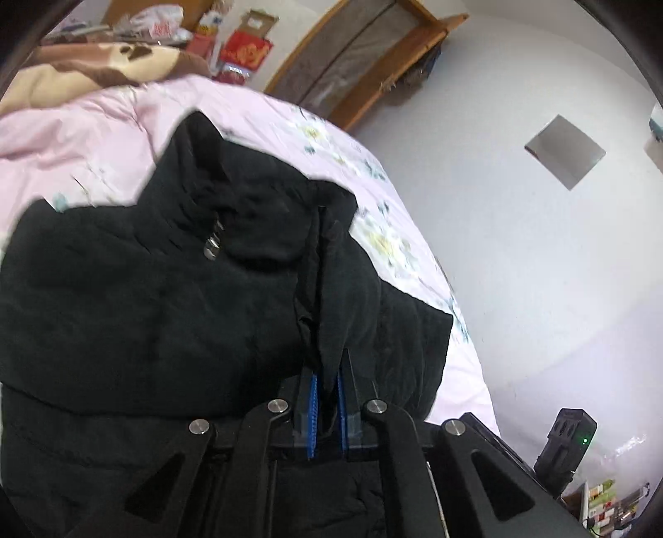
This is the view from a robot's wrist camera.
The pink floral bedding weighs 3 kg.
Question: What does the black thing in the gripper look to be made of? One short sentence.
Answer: It looks like it's made of soft fabric.

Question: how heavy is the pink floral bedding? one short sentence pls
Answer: The pink floral bedding weighs 3 kg.

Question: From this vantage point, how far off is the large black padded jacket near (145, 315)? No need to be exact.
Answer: 7 inches

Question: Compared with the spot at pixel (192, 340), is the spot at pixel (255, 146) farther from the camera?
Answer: Yes

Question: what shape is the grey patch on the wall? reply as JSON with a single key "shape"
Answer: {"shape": "quadrilateral"}

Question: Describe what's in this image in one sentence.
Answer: A black two-jaw gripper is holding part of a black garment laid out on a bed with pink floral bedding, with a pale wall and some clutter in the background.

